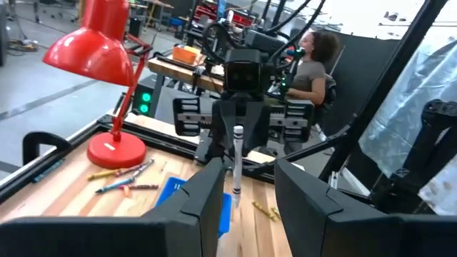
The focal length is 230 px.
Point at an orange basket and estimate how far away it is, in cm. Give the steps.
Location: (184, 56)
Opposite edges: (172, 52), (195, 58)
Size in pixels = sqrt((195 - 172)^2 + (58 - 52)^2) = 24 px
Actual size ≈ 20.6 cm
Distance from the camera = focal length * actual size / size in pixels = 230 * 20.6 / 24 = 197.4 cm
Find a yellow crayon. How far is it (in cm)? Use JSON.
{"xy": [108, 173], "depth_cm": 56.1}
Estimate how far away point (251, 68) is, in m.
0.292
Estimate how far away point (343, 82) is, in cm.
374.5
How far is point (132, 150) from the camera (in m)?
0.634
